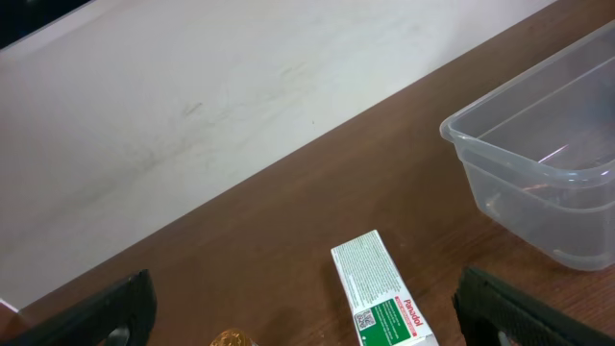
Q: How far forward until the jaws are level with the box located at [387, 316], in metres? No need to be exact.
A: 0.09 m
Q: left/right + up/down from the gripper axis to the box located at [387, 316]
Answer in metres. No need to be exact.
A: 0.06 m right, 0.13 m down
